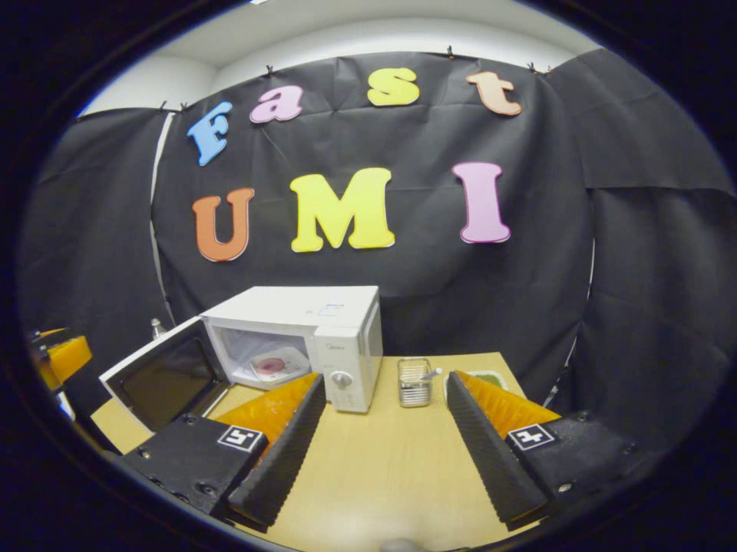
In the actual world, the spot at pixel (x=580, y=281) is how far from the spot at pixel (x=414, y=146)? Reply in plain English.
81 centimetres
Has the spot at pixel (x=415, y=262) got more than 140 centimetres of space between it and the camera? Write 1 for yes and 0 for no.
0
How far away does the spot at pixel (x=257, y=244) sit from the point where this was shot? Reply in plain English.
Around 82 centimetres.
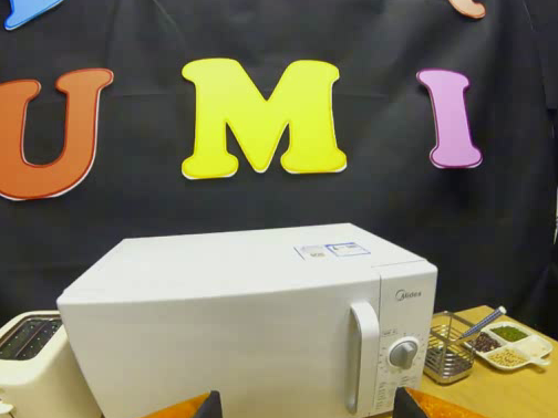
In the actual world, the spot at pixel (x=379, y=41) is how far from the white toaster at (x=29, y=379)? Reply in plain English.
95 centimetres
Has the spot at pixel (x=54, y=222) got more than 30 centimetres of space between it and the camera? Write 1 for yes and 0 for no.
1
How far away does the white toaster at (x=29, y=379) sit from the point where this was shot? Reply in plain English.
Around 25 centimetres.
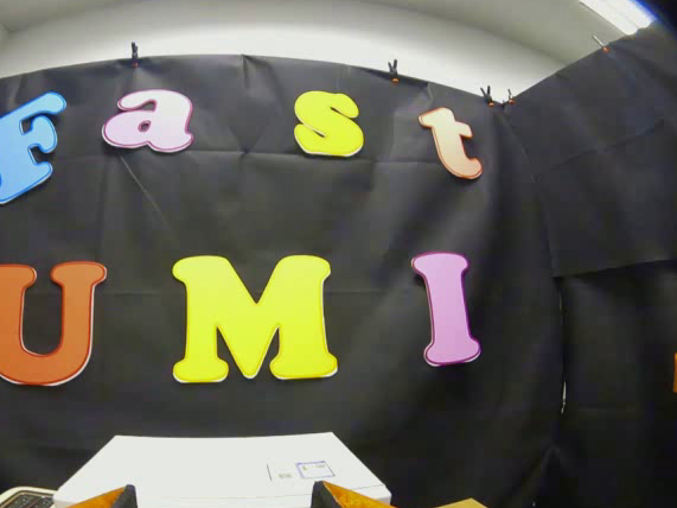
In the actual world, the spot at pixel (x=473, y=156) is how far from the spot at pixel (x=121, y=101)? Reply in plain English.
98 centimetres
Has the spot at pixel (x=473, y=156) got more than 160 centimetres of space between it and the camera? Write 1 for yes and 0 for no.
0
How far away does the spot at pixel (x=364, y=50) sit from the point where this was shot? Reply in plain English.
Around 110 centimetres.
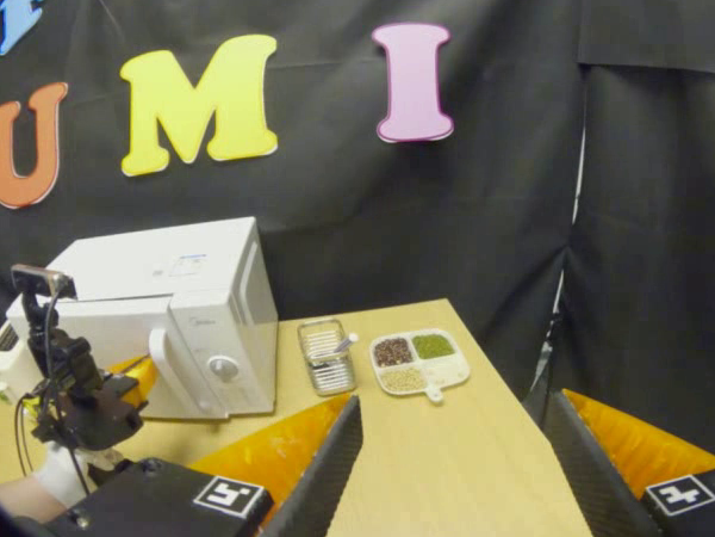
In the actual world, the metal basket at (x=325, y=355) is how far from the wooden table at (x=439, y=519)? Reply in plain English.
34 centimetres
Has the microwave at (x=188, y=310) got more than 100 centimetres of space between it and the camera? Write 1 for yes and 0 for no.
0
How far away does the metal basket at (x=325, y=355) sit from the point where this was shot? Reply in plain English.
Around 62 centimetres.
